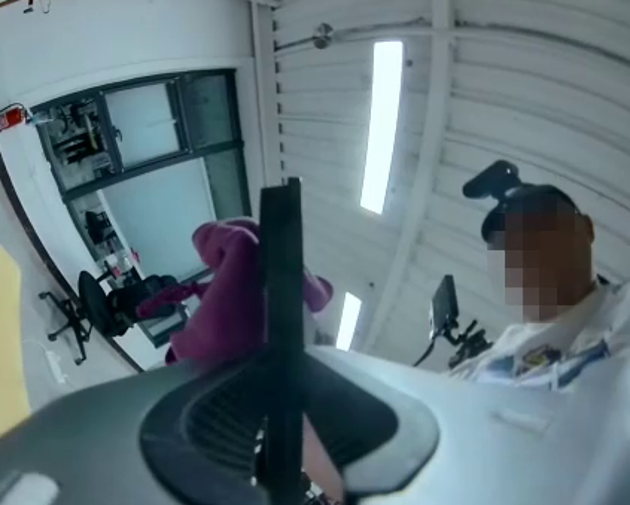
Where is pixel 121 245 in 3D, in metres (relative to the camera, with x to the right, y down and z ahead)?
(-2.127, -0.059, 1.931)

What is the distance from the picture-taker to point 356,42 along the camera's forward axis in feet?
4.578

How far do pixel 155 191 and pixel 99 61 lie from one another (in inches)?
55.57

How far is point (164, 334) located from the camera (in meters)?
2.937

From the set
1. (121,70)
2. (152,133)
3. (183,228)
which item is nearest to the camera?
(121,70)

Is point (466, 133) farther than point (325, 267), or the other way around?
point (325, 267)

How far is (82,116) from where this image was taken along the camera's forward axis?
45.15 inches

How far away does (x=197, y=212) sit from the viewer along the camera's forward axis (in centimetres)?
253.7

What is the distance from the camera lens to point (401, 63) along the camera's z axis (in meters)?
1.031

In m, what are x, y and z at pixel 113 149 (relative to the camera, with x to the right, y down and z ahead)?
(-1.910, -0.995, 1.510)

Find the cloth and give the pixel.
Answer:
[224, 300]

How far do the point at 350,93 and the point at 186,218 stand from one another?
227.3 cm

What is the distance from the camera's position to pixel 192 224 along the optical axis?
255.5 cm

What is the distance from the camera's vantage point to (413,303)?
2.212 m

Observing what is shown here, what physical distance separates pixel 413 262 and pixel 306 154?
61.89 inches

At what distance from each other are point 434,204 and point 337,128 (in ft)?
3.584

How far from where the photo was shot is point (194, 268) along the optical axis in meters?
2.834
